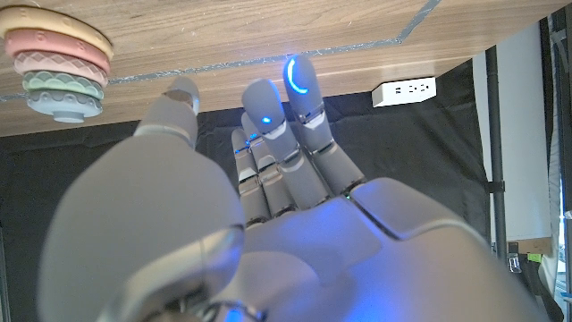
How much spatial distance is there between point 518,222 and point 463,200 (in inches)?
49.60

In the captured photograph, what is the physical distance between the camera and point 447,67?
0.477 metres

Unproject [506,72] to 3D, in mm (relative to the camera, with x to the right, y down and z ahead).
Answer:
(1427, -540, 1270)

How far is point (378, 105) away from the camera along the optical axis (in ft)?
1.903

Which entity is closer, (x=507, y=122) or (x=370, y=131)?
(x=370, y=131)

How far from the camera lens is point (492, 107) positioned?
19.31 inches

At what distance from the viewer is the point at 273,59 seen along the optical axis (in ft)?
1.151

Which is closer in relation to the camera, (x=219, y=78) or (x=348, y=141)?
(x=219, y=78)

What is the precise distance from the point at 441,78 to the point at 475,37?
21.4 centimetres

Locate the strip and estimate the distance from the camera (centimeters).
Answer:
(404, 89), 52.9 centimeters

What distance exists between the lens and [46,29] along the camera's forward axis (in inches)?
8.09

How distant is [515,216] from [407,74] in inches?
58.64

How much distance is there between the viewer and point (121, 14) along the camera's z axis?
0.723ft

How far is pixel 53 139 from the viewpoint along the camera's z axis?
638mm

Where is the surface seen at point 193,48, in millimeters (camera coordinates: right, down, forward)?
(-130, -158, 294)

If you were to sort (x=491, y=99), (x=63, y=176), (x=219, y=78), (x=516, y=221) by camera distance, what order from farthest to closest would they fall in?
(x=516, y=221) > (x=63, y=176) > (x=491, y=99) > (x=219, y=78)

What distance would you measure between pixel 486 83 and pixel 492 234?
353 millimetres

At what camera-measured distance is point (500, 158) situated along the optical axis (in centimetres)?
49.3
